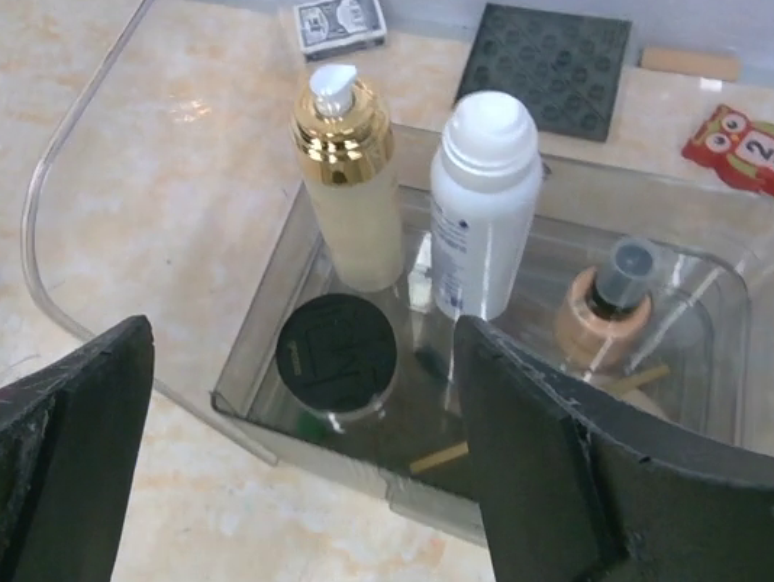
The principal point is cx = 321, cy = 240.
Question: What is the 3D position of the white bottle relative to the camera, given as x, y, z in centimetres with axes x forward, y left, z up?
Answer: (24.8, -6.5, 0.7)

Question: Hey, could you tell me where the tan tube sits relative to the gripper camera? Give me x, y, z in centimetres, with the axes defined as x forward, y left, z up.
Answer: (27.8, -12.6, -3.1)

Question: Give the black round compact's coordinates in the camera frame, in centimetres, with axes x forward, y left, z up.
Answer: (32.2, -0.7, -5.5)

